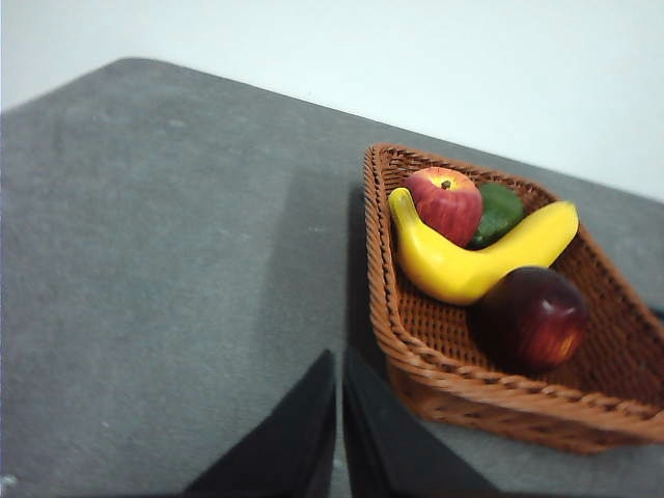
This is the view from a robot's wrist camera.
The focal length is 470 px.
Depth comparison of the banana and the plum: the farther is the banana.
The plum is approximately 0.069 m in width.
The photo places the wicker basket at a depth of 0.215 m.
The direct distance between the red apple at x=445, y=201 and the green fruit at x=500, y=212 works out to 0.078 m.
